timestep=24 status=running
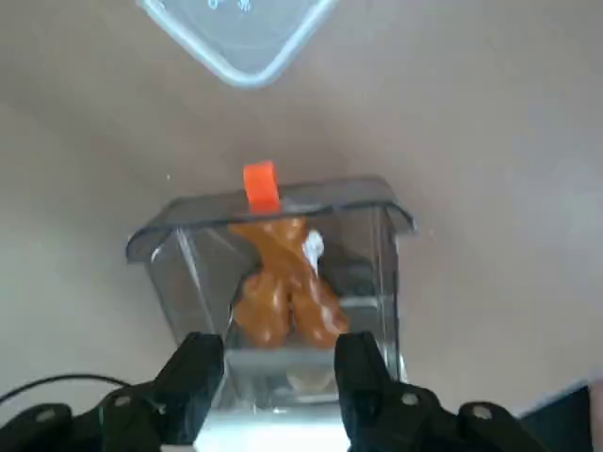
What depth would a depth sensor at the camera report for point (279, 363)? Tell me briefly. About 24.1 cm.
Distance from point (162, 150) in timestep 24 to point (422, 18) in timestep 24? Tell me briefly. They're about 21.6 cm apart.
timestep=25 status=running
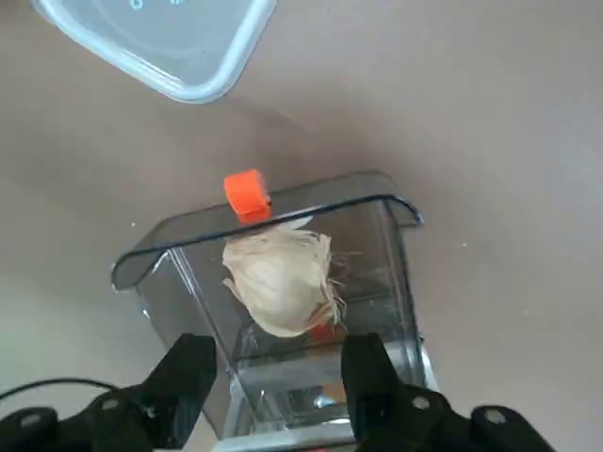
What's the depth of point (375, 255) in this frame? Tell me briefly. That's 25.3 cm.
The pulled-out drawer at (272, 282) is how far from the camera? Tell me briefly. 18.5 cm or so.
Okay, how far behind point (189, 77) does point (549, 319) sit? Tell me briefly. 6.5 cm more distance.
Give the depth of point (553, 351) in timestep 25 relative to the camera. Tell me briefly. Looks like 28.5 cm.
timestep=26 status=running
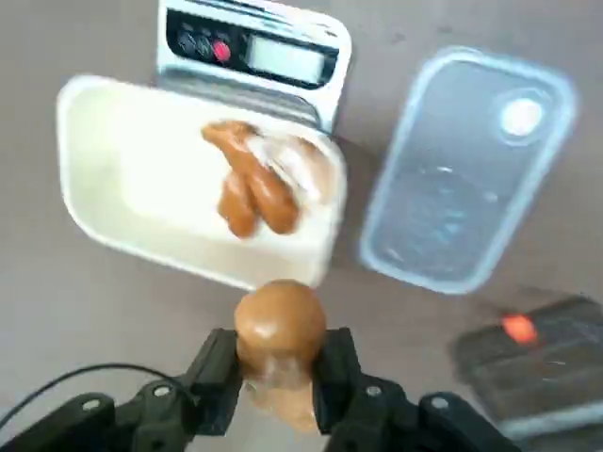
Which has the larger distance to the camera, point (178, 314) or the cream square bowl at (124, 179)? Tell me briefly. Point (178, 314), I'd say.
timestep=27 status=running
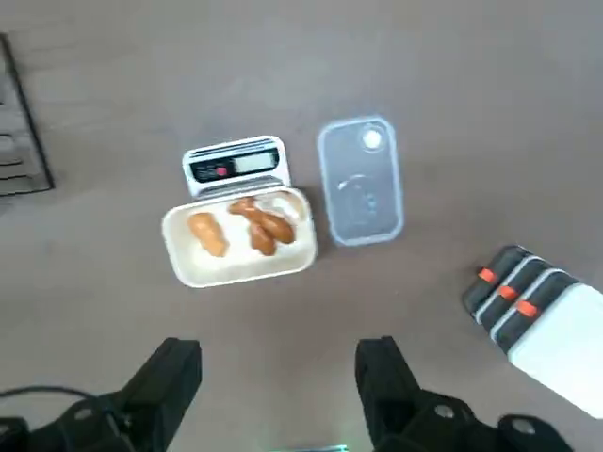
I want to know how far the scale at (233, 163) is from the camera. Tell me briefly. Estimated at 53.9 cm.
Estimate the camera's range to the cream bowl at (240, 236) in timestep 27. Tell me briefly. That's 54.5 cm.
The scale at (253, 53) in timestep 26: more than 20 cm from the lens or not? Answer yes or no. Yes.
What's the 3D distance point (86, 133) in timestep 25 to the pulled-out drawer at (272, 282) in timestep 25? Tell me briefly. I get 15.3 cm.
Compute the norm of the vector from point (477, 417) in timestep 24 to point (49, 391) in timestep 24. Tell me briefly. Somewhere around 51.5 cm.
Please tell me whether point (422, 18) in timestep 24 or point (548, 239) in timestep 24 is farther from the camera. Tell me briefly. Point (548, 239) in timestep 24, by depth.
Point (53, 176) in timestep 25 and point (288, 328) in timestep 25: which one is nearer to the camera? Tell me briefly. Point (288, 328) in timestep 25 is in front.
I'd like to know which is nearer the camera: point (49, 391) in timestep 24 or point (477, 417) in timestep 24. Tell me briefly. That would be point (477, 417) in timestep 24.
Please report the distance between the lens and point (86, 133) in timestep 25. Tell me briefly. It's roughly 22.4 cm from the lens.
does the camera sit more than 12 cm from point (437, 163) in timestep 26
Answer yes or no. Yes.
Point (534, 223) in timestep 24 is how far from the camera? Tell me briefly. 30.9 cm.
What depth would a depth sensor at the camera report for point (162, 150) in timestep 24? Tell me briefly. Close to 29.4 cm.
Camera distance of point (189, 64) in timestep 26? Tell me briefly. Roughly 28.4 cm.
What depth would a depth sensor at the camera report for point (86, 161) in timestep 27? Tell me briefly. Depth: 56.3 cm.
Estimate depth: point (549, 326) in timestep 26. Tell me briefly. It's about 32.4 cm away.
